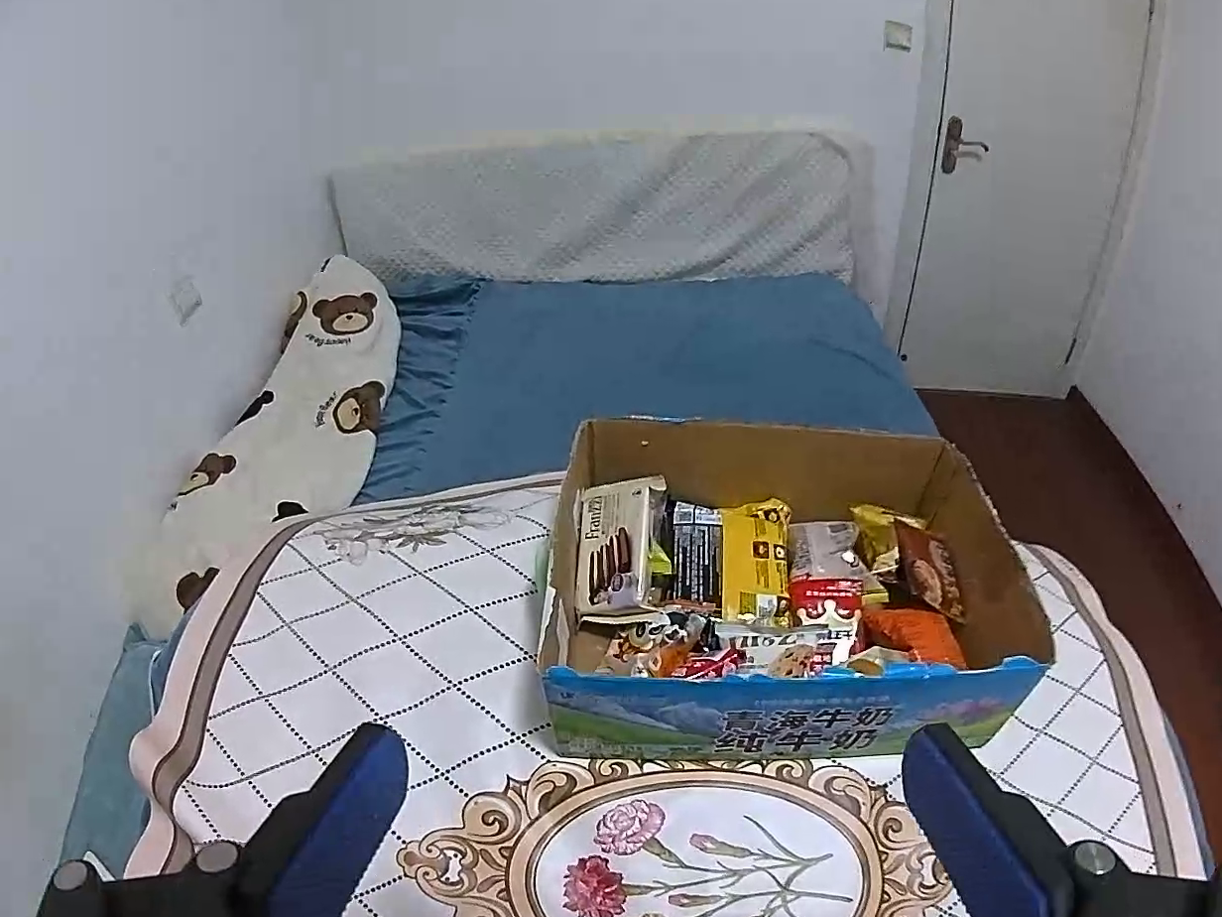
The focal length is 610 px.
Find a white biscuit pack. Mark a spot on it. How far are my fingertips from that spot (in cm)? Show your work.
Where the fingertips would meet: pixel (647, 708), depth ≈ 13.1 cm
White biscuit pack: pixel (611, 546), depth ≈ 45.1 cm
Forward = object depth - fingertip depth = 45.1 - 13.1 = 32.0 cm
Right of the fingertips ≈ -2.7 cm
Down from the fingertips ≈ -3.7 cm
Total distance = √(forward² + right² + down²) = √(32.0² + (-2.7)² + (-3.7)²) = 32.3 cm
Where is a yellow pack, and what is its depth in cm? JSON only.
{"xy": [754, 560], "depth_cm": 47.2}
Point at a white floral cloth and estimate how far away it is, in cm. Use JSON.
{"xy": [410, 629], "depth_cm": 43.6}
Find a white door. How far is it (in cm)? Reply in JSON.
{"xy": [1033, 124], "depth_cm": 120.5}
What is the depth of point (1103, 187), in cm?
131.2
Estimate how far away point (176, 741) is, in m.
0.346
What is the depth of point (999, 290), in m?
1.672
